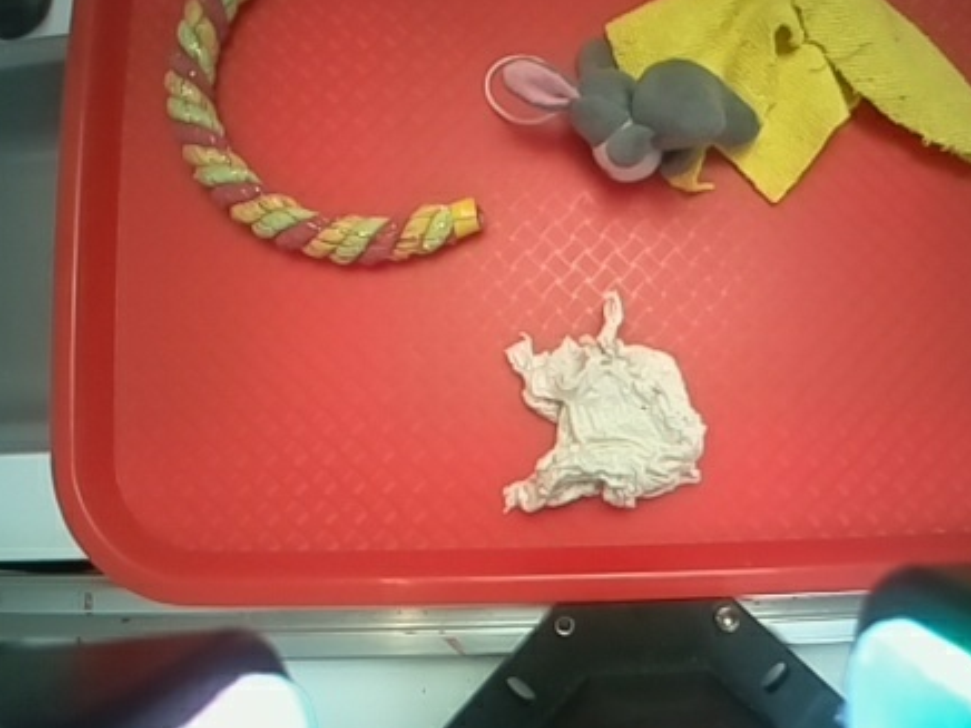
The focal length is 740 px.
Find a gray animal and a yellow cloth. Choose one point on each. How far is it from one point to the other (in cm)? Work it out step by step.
Gray animal: at (649, 125), depth ~ 25.8 cm
Yellow cloth: at (787, 21), depth ~ 27.6 cm
Offset across the image ~ 7.4 cm
Depth offset = 27.6 - 25.8 = 1.8 cm
Straight-line distance = sqrt(offset across the image**2 + depth offset**2) = sqrt(7.4**2 + 1.8**2) = 7.6 cm
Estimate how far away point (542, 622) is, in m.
0.276
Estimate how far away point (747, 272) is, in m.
0.294
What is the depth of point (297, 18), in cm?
30.0
